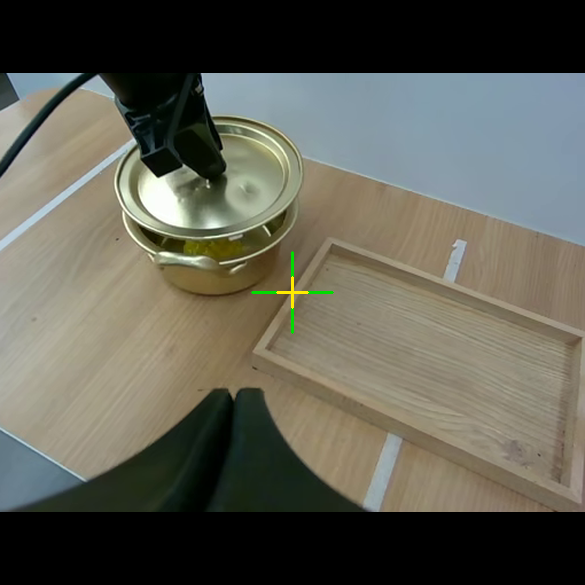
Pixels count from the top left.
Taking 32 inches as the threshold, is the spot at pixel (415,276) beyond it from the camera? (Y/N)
N.
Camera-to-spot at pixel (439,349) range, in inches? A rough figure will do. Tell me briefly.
Looks like 16 inches.
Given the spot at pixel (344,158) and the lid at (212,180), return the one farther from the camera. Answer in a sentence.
My answer is the spot at pixel (344,158).
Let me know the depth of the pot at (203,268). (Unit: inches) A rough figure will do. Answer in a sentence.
Its depth is about 14 inches.
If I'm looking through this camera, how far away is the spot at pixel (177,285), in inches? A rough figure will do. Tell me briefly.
About 17 inches.
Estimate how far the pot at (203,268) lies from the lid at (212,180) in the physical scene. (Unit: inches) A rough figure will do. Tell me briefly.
About 4 inches.
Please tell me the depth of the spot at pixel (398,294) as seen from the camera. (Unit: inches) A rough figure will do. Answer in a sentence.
It's about 17 inches away.
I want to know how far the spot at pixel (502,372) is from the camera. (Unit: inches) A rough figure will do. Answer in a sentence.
The camera is 15 inches from the spot at pixel (502,372).
